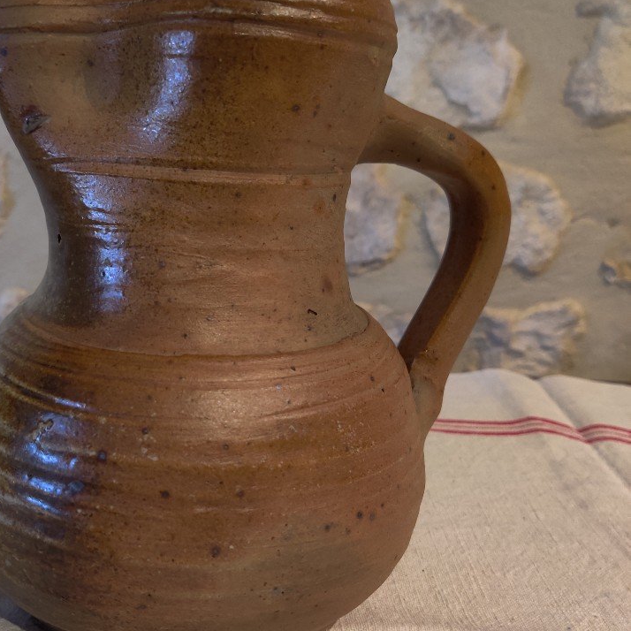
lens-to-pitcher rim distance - 323 mm
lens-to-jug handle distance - 428 mm
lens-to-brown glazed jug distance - 344 mm
